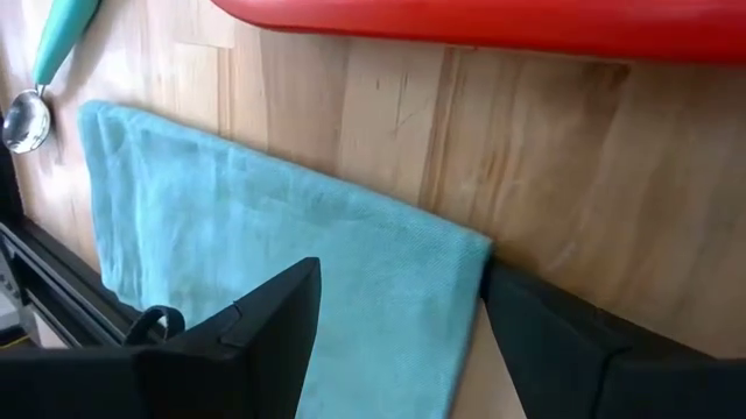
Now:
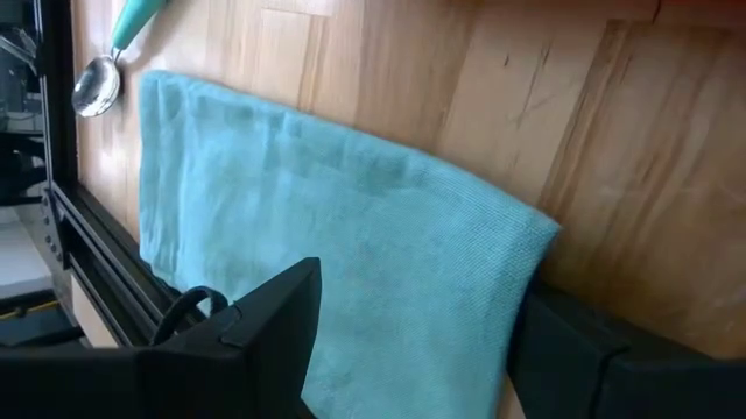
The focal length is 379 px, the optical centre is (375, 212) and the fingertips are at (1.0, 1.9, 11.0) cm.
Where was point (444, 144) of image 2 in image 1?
[342, 158]
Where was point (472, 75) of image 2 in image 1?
[353, 96]
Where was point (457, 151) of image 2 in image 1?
[353, 162]
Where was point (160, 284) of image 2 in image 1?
[127, 311]
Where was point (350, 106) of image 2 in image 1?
[262, 129]
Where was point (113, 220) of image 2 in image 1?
[69, 253]
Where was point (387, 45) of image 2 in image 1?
[283, 74]
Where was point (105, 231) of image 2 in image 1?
[61, 264]
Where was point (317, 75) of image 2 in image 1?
[231, 102]
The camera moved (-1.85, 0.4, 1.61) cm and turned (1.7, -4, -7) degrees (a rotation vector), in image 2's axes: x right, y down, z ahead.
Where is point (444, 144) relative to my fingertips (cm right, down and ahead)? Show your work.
Match in image 1: (342, 158)
Lens distortion: small
Without the rotation = (342, 158) rotated by (-1.7, 4, 7) degrees = (375, 168)
Parallax in x = 375 - 444 = -69 px
Pixels from centre = 375 - 375 = 0 px
Depth = (focal length * move right - pixels from centre * move ahead) / parallax = (379 * (-1.85) - 0 * 1.61) / (-69) = (-701.15 - 0) / (-69) = -701.15 / (-69) = 10.2 cm
Right of the camera = (x - centre x) * depth / focal length = (444 - 375) * 10.2 / 379 = 1.9 cm
Down from the camera = (y - centre y) * depth / focal length = (144 - 212) * 10.2 / 379 = -1.8 cm
From the fingertips = (right, down, depth) - fingertips = (1.9, -1.8, 10.2) - (1.0, 1.9, 11.0) = (0.9, -3.7, -0.8) cm
If I closed now, would that point be between the fingertips? no
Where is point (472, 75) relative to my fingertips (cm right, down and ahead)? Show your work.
Match in image 1: (353, 96)
Lens distortion: small
Without the rotation = (353, 96) rotated by (-1.7, 4, 7) degrees = (393, 108)
Parallax in x = 393 - 472 = -79 px
Pixels from centre = 393 - 375 = 18 px
Depth = (focal length * move right - pixels from centre * move ahead) / parallax = (379 * (-1.85) - 18 * 1.61) / (-79) = (-701.15 - 28.98) / (-79) = -730.13 / (-79) = 9.2 cm
Right of the camera = (x - centre x) * depth / focal length = (472 - 375) * 9.2 / 379 = 2.4 cm
Down from the camera = (y - centre y) * depth / focal length = (75 - 212) * 9.2 / 379 = -3.3 cm
From the fingertips = (right, down, depth) - fingertips = (2.4, -3.3, 9.2) - (1.0, 1.9, 11.0) = (1.4, -5.2, -1.8) cm
If I closed now, would that point be between the fingertips? no
